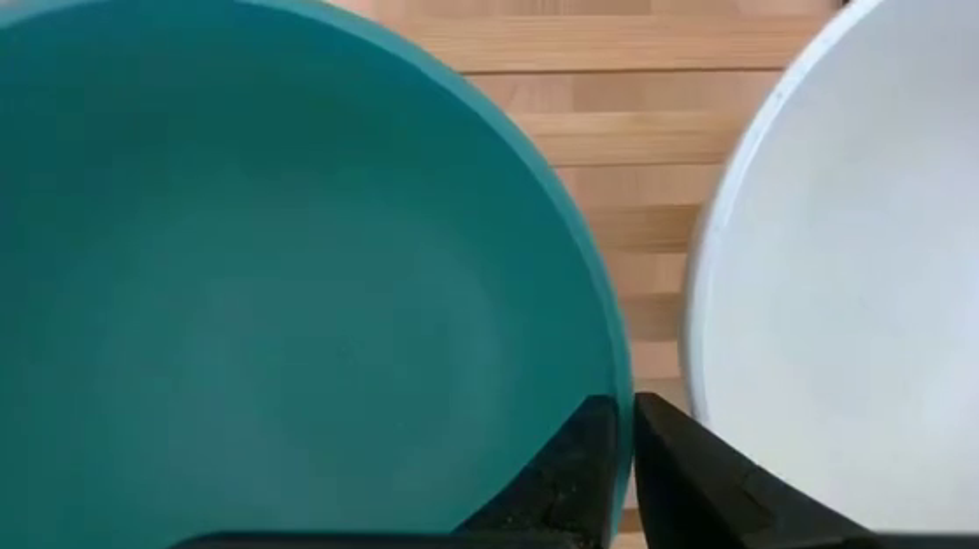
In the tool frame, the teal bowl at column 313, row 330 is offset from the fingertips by 69 millimeters left, 6 millimeters up and 28 millimeters forward.
